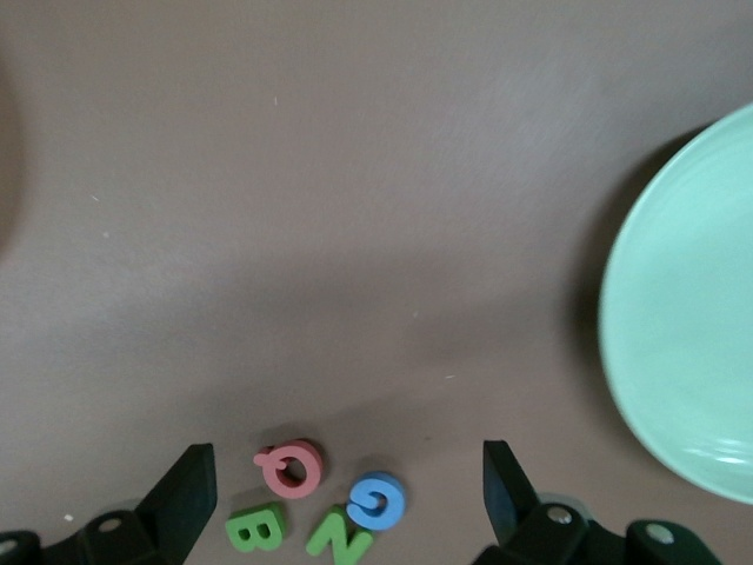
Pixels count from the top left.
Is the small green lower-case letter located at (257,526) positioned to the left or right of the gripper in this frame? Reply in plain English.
With the gripper as reference, the small green lower-case letter located at (257,526) sits to the left.
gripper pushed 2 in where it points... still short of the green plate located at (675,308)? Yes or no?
Yes.
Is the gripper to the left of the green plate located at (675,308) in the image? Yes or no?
Yes.
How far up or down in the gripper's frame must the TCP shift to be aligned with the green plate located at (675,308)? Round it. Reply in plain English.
For the arm to point straight at the green plate located at (675,308), its up/down shift in the gripper's frame is 4 cm up.
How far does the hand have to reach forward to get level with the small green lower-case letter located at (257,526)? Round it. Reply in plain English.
Depth-wise, along the approach, the small green lower-case letter located at (257,526) lies in front of the fingers by 9 cm.
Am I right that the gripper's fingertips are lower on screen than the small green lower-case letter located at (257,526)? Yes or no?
No.
